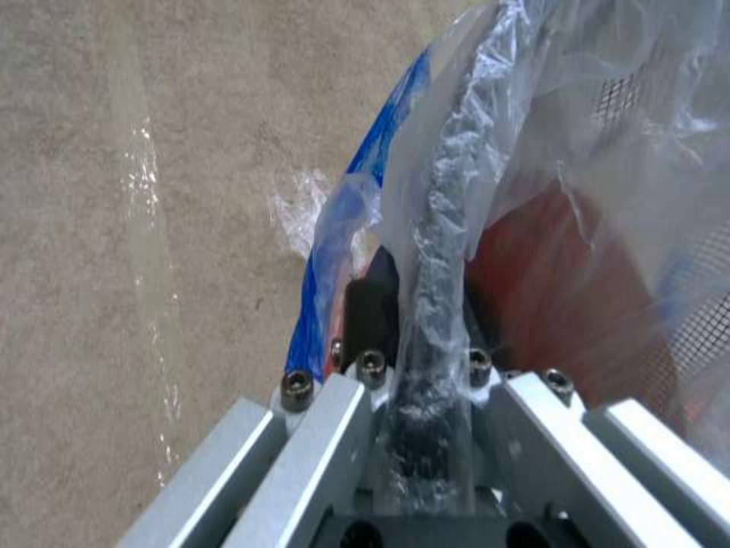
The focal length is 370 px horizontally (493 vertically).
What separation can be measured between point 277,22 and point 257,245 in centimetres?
32.1

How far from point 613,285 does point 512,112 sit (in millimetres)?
114

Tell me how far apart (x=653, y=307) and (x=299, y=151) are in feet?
1.511

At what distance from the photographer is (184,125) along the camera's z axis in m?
0.496

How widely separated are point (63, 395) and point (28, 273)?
0.346ft

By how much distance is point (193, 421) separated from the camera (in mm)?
385

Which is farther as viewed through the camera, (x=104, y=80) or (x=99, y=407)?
(x=104, y=80)

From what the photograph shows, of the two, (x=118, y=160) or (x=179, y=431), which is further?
(x=118, y=160)

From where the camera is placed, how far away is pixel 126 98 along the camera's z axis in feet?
1.575

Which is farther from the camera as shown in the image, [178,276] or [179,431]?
[178,276]

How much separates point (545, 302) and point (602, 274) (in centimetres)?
2.8

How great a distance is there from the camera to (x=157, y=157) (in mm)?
468

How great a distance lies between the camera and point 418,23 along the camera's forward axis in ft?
2.482

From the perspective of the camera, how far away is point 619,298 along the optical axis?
0.601 feet

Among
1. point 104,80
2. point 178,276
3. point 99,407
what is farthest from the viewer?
point 104,80

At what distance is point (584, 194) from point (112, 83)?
55.1 centimetres

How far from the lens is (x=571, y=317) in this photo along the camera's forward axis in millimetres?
194

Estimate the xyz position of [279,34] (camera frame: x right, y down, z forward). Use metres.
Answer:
(-0.142, -0.295, 0.611)

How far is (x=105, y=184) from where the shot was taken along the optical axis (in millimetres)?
434

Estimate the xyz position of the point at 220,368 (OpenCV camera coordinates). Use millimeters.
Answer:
(-161, 79, 411)

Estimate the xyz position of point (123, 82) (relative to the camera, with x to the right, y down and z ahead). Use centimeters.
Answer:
(-31.9, -18.8, 48.6)

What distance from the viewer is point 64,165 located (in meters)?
0.425

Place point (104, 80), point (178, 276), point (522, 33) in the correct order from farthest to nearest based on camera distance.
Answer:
point (104, 80), point (178, 276), point (522, 33)
